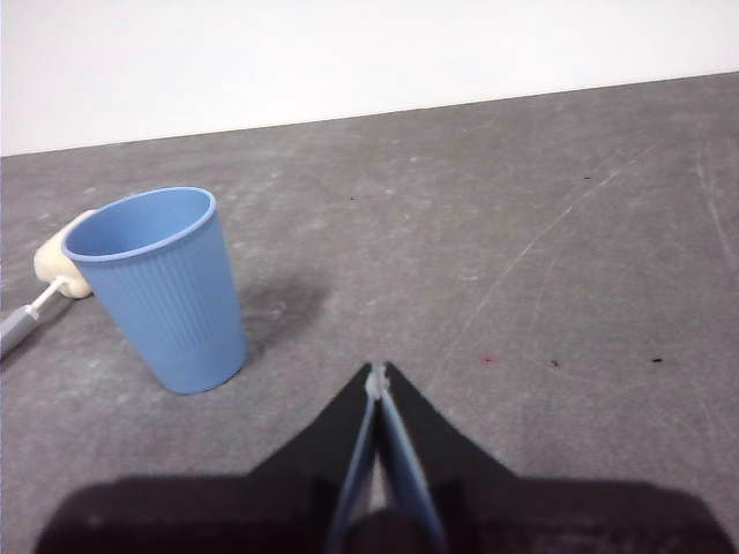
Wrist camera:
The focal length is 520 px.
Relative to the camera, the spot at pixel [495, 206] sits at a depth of 0.458 m.
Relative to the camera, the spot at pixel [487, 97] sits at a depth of 0.714 m.
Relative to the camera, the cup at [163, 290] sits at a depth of 0.270 m.
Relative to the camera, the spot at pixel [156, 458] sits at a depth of 0.281 m.
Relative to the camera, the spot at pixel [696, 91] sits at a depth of 0.612 m.
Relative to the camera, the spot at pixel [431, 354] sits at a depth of 0.314 m.
